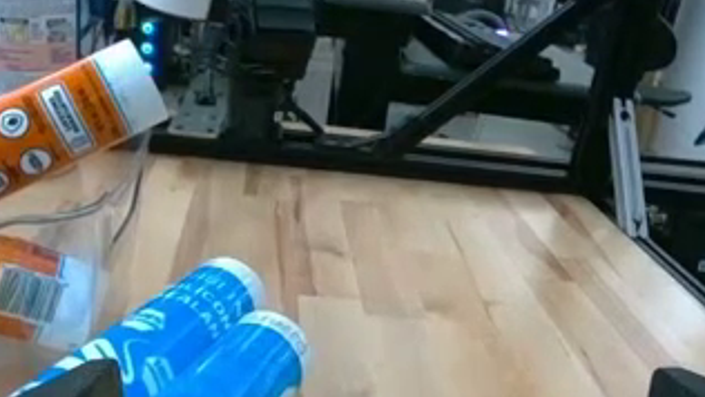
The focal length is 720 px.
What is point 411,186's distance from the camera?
715 millimetres

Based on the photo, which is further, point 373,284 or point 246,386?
point 373,284

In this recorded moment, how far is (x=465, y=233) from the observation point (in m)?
0.624

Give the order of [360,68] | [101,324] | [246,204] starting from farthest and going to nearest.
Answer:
[360,68], [246,204], [101,324]

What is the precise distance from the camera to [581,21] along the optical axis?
0.767 metres

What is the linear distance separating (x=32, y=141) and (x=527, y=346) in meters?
0.315

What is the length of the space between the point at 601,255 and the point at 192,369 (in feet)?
1.345

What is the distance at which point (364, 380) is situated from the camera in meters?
0.395

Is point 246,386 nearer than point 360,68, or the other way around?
point 246,386

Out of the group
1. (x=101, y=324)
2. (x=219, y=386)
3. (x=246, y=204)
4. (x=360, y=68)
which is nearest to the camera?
(x=219, y=386)

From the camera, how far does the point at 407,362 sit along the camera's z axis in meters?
0.420

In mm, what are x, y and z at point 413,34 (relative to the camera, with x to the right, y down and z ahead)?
(88, -235, 1079)

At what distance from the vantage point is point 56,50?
1.877 ft

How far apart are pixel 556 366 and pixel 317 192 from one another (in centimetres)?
28.9

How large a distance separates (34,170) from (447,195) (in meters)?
0.428

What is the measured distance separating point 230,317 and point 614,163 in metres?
0.534

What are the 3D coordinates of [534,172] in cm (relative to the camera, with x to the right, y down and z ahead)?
(18.9, -2.5, 76.7)

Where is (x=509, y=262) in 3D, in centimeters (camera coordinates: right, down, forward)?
(12.5, 5.2, 58.1)

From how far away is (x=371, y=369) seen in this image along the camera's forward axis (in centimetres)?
40.8

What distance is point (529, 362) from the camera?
0.441m

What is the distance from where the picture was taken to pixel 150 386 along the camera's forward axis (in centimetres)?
29.6

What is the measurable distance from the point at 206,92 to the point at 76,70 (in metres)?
0.440

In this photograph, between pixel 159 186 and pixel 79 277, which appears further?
pixel 159 186
